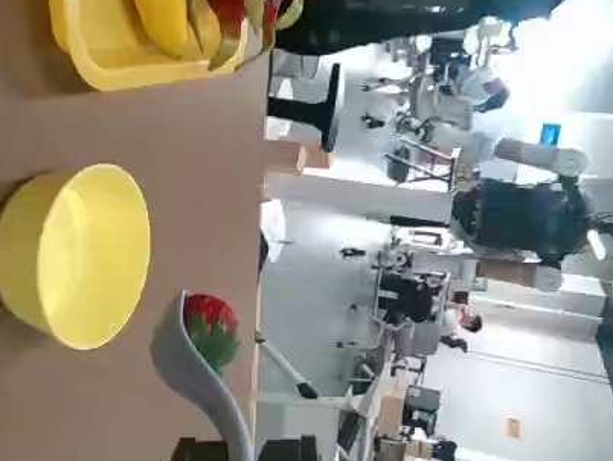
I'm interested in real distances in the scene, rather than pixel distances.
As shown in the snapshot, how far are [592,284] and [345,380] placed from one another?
10.053ft

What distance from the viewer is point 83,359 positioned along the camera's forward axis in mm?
444

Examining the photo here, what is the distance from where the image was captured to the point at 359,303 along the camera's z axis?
5.79m

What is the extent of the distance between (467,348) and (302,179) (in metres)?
5.25

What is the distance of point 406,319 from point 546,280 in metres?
3.63

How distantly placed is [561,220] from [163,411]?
6.034ft

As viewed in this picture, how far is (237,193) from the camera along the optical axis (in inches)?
27.18

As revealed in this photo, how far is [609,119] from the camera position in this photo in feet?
20.44

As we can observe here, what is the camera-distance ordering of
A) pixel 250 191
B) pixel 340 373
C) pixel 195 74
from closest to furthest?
pixel 195 74 → pixel 250 191 → pixel 340 373

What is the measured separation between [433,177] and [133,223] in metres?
5.71

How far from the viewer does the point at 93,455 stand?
473 millimetres

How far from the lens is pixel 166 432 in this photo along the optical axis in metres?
0.60

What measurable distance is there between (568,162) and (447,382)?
5.06m

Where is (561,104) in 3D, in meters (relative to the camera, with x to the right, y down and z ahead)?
(2.610, -1.278, 6.246)

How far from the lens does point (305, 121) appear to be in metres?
1.57

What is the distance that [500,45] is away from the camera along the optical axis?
565.9 centimetres

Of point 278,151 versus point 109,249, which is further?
point 278,151

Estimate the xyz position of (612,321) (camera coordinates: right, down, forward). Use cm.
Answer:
(339.3, 101.6, 658.3)

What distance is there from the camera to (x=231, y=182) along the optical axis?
2.202ft

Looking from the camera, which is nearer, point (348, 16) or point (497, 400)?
point (348, 16)

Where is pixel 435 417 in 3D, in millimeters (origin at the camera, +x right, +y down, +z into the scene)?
(584, 851, 2640)

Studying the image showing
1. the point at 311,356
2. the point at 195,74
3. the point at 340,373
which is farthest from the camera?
the point at 340,373

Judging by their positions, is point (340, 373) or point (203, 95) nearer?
point (203, 95)
